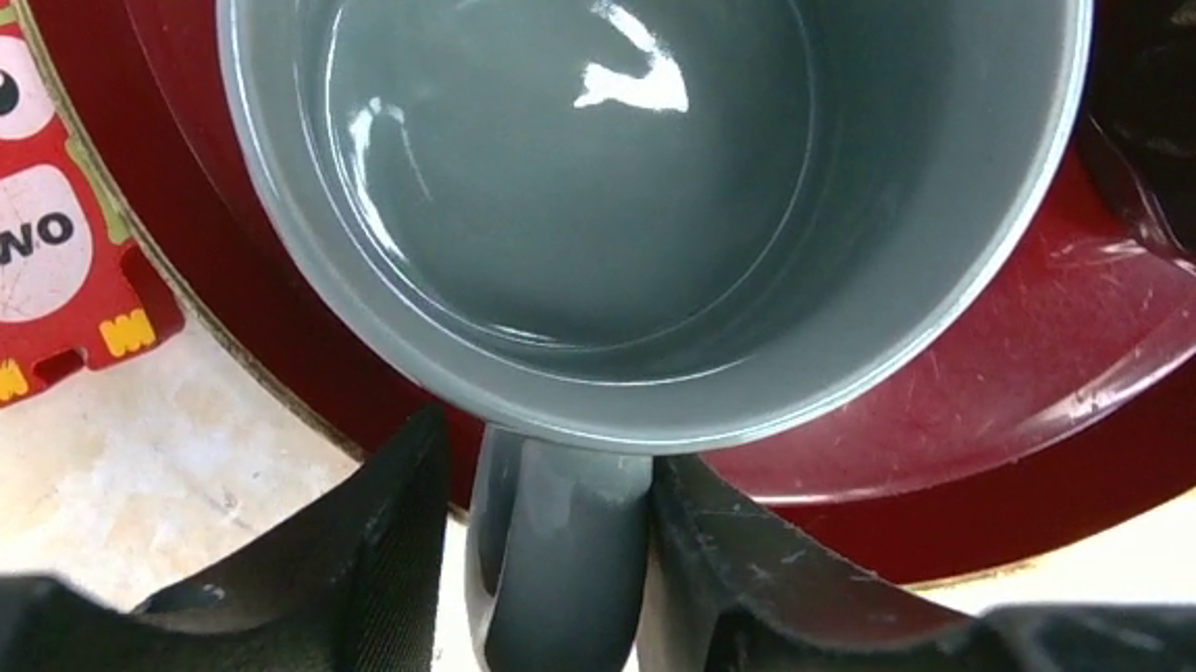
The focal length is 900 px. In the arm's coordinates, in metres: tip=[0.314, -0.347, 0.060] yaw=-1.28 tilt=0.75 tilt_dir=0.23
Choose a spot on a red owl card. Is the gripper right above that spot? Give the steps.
Red owl card: pixel (3, 269)
Where the gripper would land: (534, 428)
Error right in the image ≈ -0.094 m
Error up in the image ≈ 0.026 m
Image right, in the arm's axes = (cos(yaw), sin(yaw)) = (cos(-1.28), sin(-1.28)) = (0.287, -0.958)
Image up, in the arm's axes = (-sin(yaw), cos(yaw)) = (0.958, 0.287)
Move = error right × image right + error up × image up = -0.094 × (0.287, -0.958) + 0.026 × (0.958, 0.287) = (-0.002, 0.098) m
New position = tip + move = (0.314, -0.347) + (-0.002, 0.098) = (0.312, -0.249) m
Distance to move = √((-0.002)² + 0.098²) = 0.098 m
Lined up (within 0.02 m)? 0.098 ≥ 0.02, so no
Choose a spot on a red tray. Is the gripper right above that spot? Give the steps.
Red tray: pixel (951, 477)
Where the gripper would land: (534, 428)
Error right in the image ≈ 0.095 m
Error up in the image ≈ -0.023 m
Image right, in the arm's axes = (cos(yaw), sin(yaw)) = (cos(-1.28), sin(-1.28)) = (0.287, -0.958)
Image up, in the arm's axes = (-sin(yaw), cos(yaw)) = (0.958, 0.287)
Move = error right × image right + error up × image up = 0.095 × (0.287, -0.958) + (-0.023) × (0.958, 0.287) = (0.005, -0.098) m
New position = tip + move = (0.314, -0.347) + (0.005, -0.098) = (0.319, -0.445) m
Distance to move = √(0.005² + (-0.098)²) = 0.098 m
Lined up (within 0.02 m)? 0.098 ≥ 0.02, so no
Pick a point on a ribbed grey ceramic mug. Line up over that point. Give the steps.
Ribbed grey ceramic mug: pixel (652, 57)
Where the gripper would land: (534, 428)
Error right in the image ≈ 0.018 m
Error up in the image ≈ 0.060 m
Image right, in the arm's axes = (cos(yaw), sin(yaw)) = (cos(-1.28), sin(-1.28)) = (0.287, -0.958)
Image up, in the arm's axes = (-sin(yaw), cos(yaw)) = (0.958, 0.287)
Move = error right × image right + error up × image up = 0.018 × (0.287, -0.958) + 0.060 × (0.958, 0.287) = (0.063, 0.000) m
New position = tip + move = (0.314, -0.347) + (0.063, 0.000) = (0.377, -0.347) m
Distance to move = √(0.063² + 0.000²) = 0.063 m
Lined up before moving (within 0.02 m)? 0.063 ≥ 0.02, so no
